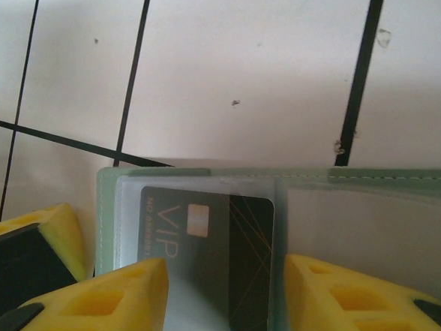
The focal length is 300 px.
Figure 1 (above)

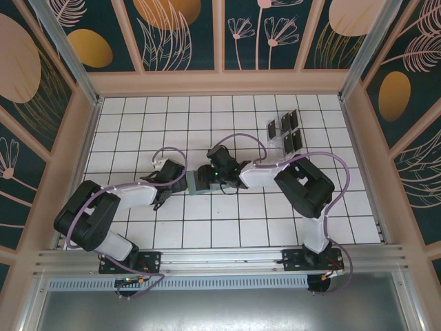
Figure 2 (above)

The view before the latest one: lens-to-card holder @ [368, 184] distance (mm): 89
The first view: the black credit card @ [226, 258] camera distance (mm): 106
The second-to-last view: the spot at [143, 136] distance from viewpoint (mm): 135
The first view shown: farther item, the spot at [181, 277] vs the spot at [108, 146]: spot at [108, 146]
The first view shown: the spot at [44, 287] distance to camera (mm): 114
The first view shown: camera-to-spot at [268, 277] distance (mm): 99
